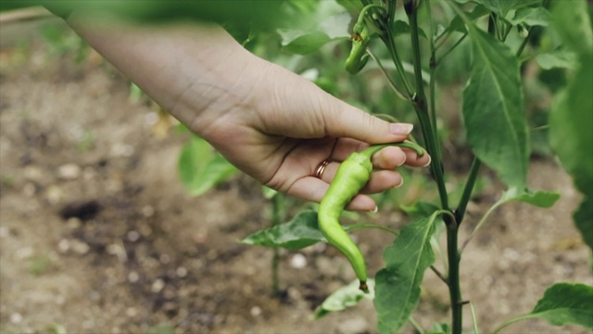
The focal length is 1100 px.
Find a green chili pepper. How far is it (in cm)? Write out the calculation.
Pixel: (343, 196)
Opposite edges: (359, 287), (365, 149)
Apparent span = √((365 − 359)² + (287 − 149)²) = 138 px
Physical span ≈ 10.0 cm
Distance = focal length × physical span ÷ apparent span = 1100 × 10.0 ÷ 138 = 79.7 cm
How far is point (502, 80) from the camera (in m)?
0.652
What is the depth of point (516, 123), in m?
0.637
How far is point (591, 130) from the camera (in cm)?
46.7
